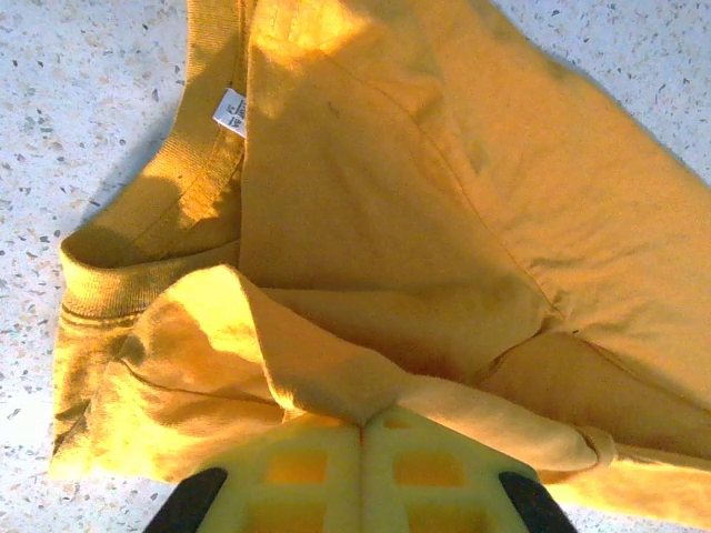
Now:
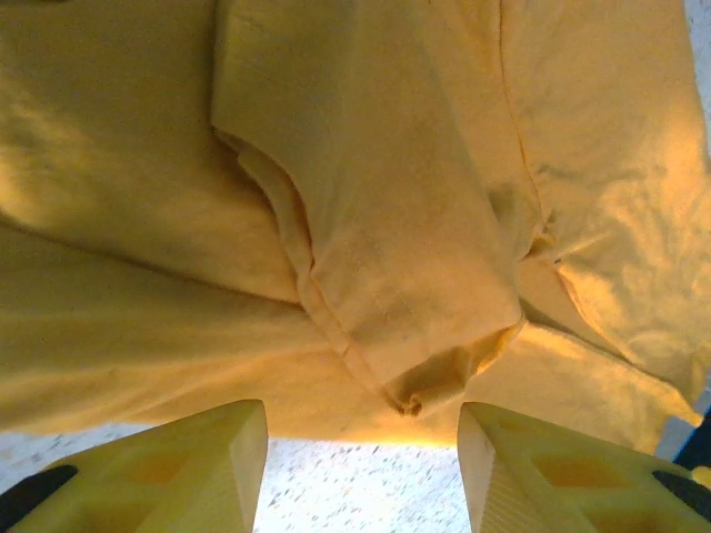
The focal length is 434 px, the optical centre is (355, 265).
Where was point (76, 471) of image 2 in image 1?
on the gripper
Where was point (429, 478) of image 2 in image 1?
out of view
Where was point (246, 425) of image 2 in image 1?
on the gripper
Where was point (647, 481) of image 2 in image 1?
on the gripper
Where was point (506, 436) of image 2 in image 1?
on the gripper
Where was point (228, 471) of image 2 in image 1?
on the gripper
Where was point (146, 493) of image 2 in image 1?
on the gripper
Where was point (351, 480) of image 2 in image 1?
out of view
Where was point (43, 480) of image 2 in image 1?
on the gripper
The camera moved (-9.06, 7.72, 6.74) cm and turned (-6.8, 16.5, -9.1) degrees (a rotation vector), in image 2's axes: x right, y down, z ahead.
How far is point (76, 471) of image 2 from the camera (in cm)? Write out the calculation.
Match in image 1: it moves with the camera, so can't triangulate
Depth by eye ~ 6.3 cm
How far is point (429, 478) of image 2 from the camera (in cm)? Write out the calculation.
Match in image 1: out of view, so can't triangulate
Depth by eye ~ 24.2 cm
